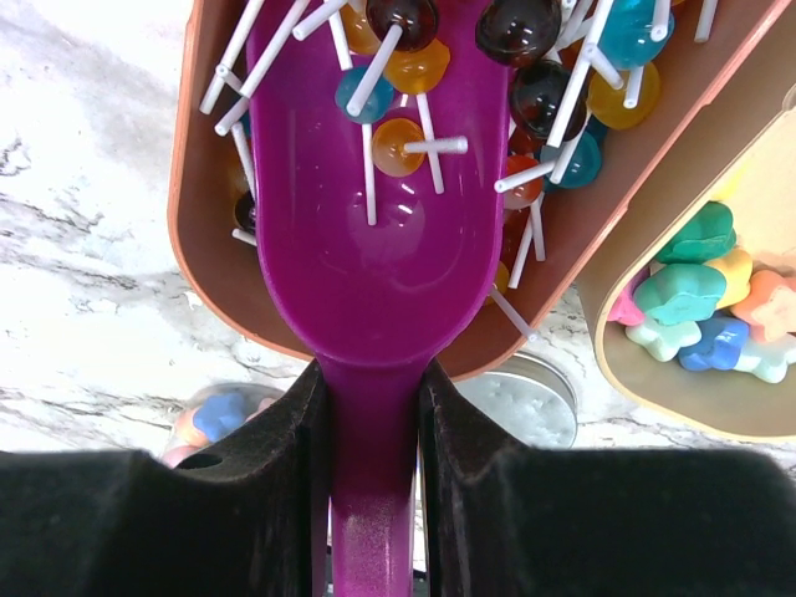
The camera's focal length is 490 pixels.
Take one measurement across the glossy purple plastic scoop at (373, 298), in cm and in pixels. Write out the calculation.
True size ≈ 5.0 cm
Endpoints: (274, 298), (483, 298)
Size in pixels = 483 − 274 = 209 px
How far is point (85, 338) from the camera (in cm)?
21.8
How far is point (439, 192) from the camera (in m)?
0.134
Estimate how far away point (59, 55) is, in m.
0.142
